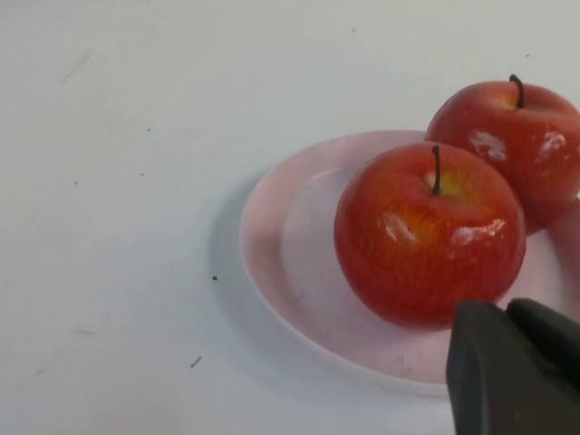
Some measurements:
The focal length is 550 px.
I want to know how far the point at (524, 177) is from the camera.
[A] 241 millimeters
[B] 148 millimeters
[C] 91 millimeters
A
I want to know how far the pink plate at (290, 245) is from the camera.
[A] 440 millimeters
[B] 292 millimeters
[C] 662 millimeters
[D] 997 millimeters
B
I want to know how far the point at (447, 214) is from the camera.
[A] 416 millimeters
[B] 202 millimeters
B
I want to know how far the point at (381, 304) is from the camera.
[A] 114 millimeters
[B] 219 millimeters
B
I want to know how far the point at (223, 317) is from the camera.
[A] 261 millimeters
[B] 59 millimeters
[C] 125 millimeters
A
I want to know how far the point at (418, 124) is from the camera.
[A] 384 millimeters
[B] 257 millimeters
A
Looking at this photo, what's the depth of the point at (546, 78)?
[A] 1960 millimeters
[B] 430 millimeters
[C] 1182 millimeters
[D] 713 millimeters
B
